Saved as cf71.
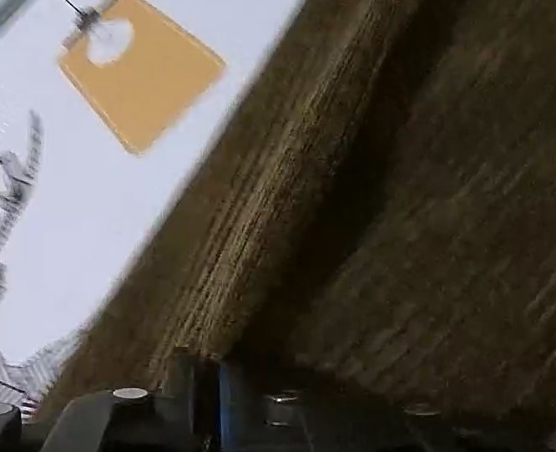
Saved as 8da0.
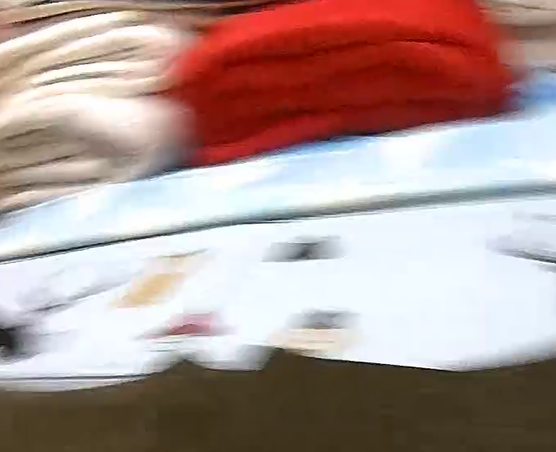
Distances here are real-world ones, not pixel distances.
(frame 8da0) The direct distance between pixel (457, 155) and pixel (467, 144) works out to 1.6 inches.
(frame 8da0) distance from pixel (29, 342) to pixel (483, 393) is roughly 21.1 inches
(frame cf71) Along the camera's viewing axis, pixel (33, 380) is 9.8 inches out.
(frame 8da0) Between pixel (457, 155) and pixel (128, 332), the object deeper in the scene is pixel (457, 155).
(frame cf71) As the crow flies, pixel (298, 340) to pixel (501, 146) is 3.1 inches.
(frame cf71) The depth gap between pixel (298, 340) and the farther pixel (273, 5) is 4.0 inches.
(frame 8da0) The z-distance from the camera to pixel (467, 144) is 33.5 inches.
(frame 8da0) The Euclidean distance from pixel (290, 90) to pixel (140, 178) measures 13.2 inches.
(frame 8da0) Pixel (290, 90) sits 40.5 inches from the camera.
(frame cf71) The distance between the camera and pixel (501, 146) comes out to 6.7 inches.
